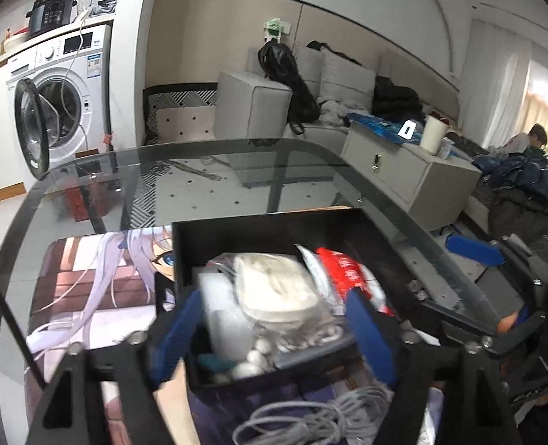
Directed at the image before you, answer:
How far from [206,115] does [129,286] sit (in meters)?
1.633

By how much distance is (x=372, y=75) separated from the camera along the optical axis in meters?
1.336

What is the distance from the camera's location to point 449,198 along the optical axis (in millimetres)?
873

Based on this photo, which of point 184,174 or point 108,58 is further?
point 108,58

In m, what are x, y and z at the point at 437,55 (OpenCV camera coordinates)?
(1.961, -2.027, 1.773)

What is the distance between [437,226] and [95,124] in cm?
176.9

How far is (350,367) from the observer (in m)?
0.165

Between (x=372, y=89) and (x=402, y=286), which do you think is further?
(x=372, y=89)

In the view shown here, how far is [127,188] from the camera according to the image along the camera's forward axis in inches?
12.28

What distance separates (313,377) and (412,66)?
2709 mm

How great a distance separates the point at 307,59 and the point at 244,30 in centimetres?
49.2

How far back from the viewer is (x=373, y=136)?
0.825 m

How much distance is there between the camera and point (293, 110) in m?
1.009

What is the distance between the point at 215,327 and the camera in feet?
0.411

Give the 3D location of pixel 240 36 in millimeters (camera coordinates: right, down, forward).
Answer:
(-231, -1281, 1240)

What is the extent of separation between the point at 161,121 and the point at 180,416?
1719 mm

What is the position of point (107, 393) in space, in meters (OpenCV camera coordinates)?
(-0.126, 0.128, 0.108)

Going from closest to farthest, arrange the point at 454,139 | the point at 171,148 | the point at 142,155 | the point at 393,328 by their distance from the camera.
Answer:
the point at 393,328, the point at 142,155, the point at 171,148, the point at 454,139

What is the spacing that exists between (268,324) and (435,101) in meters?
3.189

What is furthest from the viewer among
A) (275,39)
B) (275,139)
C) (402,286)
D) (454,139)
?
(454,139)

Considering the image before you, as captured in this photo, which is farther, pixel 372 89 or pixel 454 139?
pixel 454 139

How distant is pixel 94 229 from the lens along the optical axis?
0.758 ft

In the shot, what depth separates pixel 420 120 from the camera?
4.488 feet
